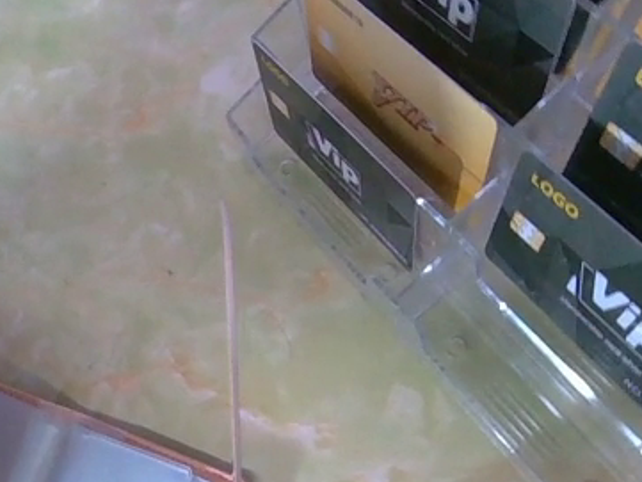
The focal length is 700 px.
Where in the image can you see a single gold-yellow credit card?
(235,345)

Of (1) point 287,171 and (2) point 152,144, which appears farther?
(2) point 152,144

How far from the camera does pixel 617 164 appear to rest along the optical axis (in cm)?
18.6

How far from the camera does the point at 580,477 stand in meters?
0.223

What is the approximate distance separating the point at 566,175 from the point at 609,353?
0.052 meters

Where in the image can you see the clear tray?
(493, 333)

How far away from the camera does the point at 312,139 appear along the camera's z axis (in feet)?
0.840

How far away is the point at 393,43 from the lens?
207 millimetres

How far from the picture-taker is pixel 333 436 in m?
0.249

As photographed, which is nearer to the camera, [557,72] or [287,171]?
[557,72]

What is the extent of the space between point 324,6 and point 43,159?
175 millimetres

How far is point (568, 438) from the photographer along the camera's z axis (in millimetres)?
228

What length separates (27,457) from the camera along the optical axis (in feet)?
0.915

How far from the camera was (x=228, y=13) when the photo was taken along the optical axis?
0.324m

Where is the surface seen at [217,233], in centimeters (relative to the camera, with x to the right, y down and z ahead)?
(-4.4, -0.3, 28.9)

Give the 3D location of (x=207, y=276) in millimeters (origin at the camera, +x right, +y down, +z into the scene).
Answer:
(-47, 15, 284)

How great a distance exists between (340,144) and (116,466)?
0.148 meters

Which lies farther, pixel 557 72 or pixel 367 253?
pixel 367 253

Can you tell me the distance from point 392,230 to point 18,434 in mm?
183
